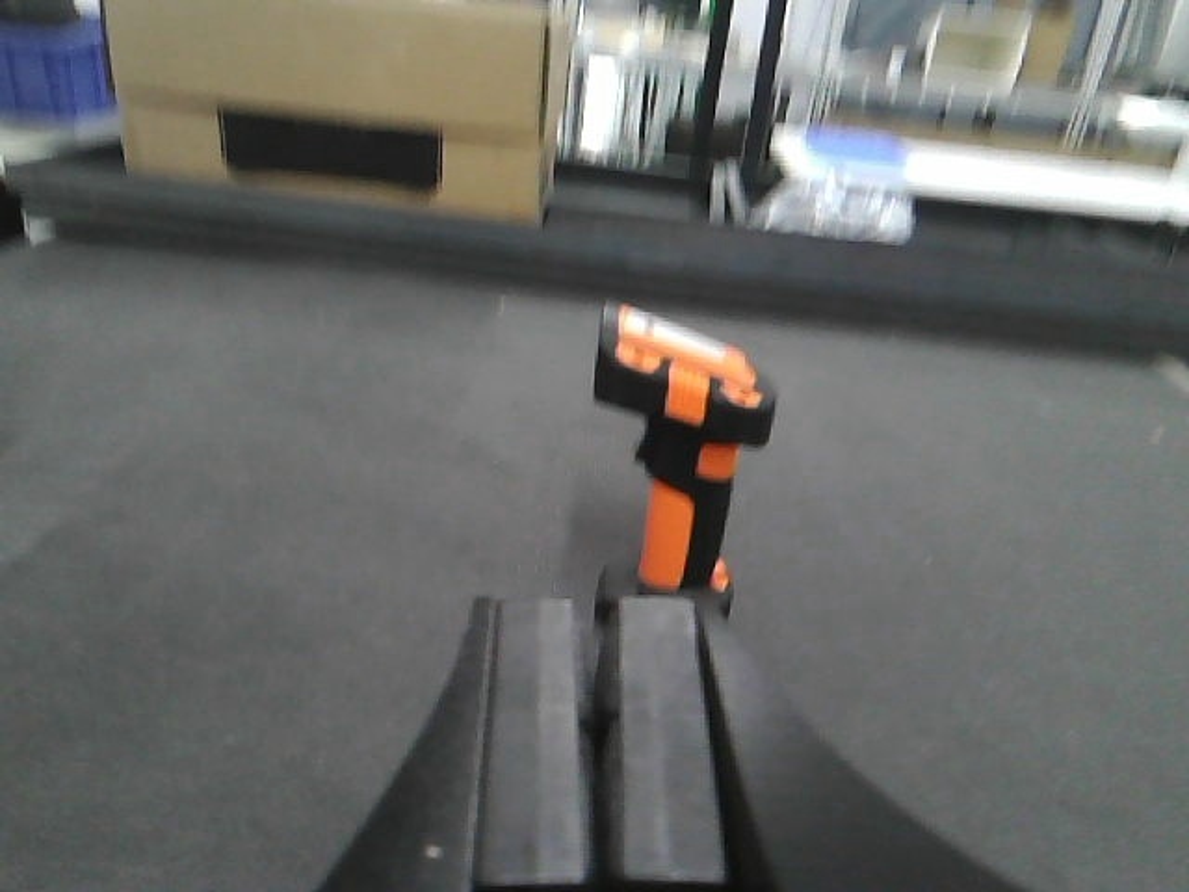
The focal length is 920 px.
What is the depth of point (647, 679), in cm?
9.6
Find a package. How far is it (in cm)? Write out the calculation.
Location: (411, 103)
Edges: (123, 110), (560, 110)
Apparent span = 560 - 123 = 437 px
Real span ≈ 48.8 cm
Distance = focal length × real span / apparent span = 920 × 48.8 / 437 = 102.7 cm
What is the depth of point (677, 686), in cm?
9.5
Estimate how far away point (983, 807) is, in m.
0.444
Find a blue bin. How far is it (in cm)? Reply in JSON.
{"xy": [51, 64], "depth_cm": 164.9}
